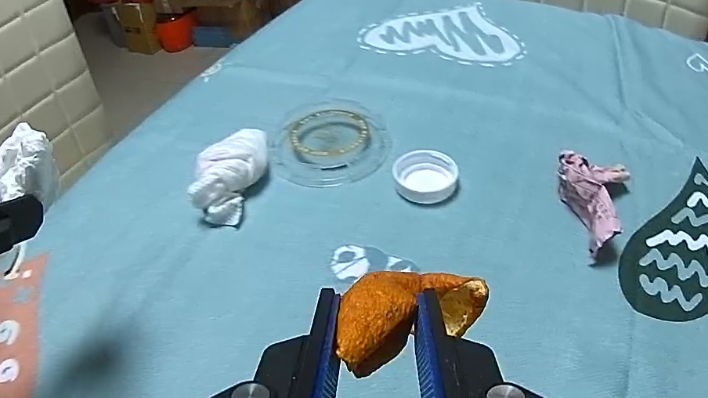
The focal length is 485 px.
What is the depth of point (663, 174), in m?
0.304
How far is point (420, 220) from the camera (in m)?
0.286
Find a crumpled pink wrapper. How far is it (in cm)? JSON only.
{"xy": [592, 191], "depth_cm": 26.3}
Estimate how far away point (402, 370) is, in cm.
21.5
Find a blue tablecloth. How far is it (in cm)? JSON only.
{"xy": [570, 362], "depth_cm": 21.1}
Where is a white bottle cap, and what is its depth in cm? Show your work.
Location: (425, 176)
Edge pixels: (393, 178), (459, 178)
Apparent span = 459 - 393 = 66 px
True span ≈ 4.2 cm
Depth = focal length · true span / apparent span = 485 · 4.2 / 66 = 30.9 cm
